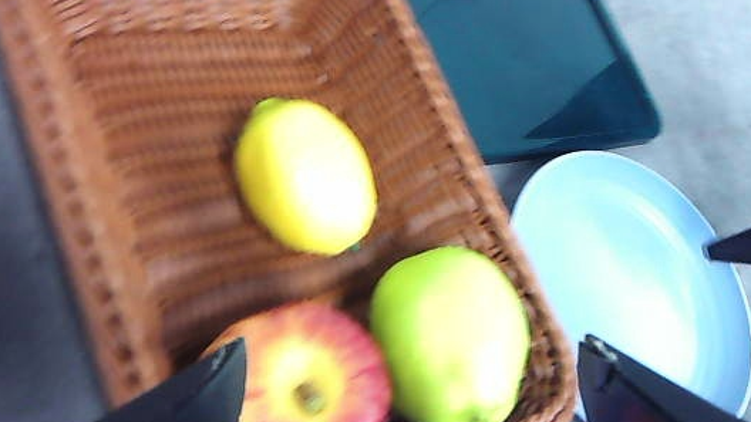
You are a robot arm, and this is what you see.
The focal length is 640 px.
Would a rule saying the gripper must be to the right of the yellow lemon, in the camera's view, be satisfied?
yes

If the gripper moved a little to the left in this view, would it get closer to the yellow lemon?
yes

If objects were handed over in order from the top of the image to the bottom, which of the red apple at pixel 303,399 or the yellow lemon would be handed over first?
the yellow lemon

If a sheet were pulled sideways across the picture so it covered the red apple at pixel 303,399 before the green apple at pixel 451,340, which side would it come from, left or right?
left

To crop away whatever lies beyond the green apple at pixel 451,340, on the side opposite the red apple at pixel 303,399, which edge of the image would you trim, right or left?
right

